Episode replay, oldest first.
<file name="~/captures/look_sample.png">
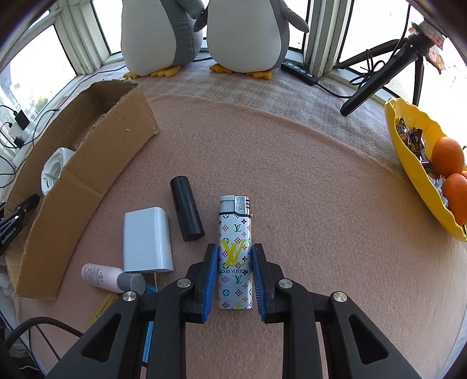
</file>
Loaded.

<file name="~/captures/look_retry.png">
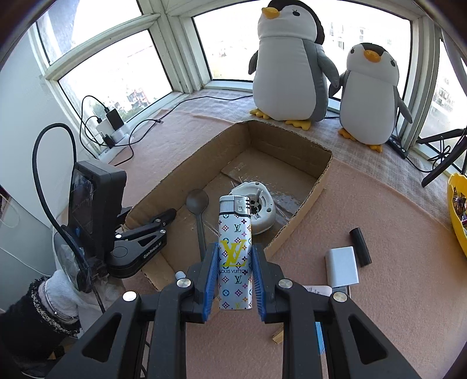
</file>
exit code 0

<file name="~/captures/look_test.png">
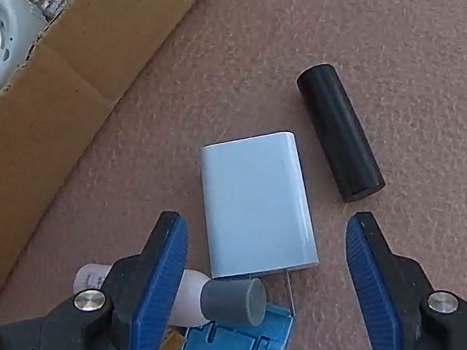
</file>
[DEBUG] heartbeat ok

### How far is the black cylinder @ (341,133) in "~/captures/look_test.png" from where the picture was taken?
14.8 centimetres

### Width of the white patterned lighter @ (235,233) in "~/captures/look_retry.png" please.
2.1 centimetres

